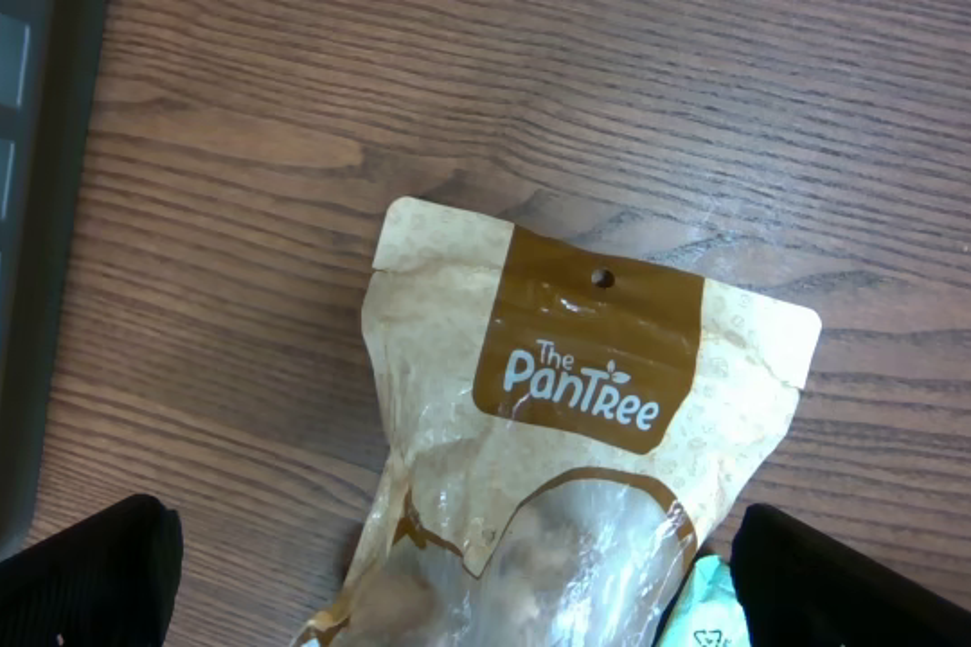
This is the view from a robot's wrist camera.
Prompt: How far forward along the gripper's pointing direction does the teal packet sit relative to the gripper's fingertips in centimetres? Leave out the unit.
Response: 6.6

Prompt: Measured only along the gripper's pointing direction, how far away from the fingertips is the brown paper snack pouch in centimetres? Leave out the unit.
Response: 8.8

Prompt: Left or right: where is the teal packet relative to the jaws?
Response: right

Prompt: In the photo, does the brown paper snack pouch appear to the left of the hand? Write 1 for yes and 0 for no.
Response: 0

